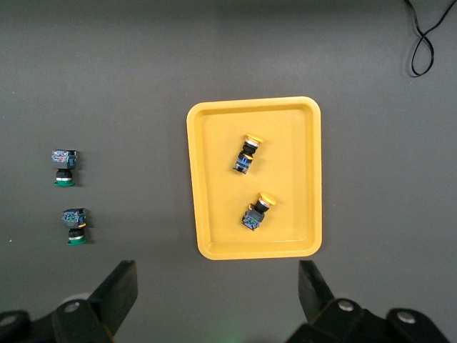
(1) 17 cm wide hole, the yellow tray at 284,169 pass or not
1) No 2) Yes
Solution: 1
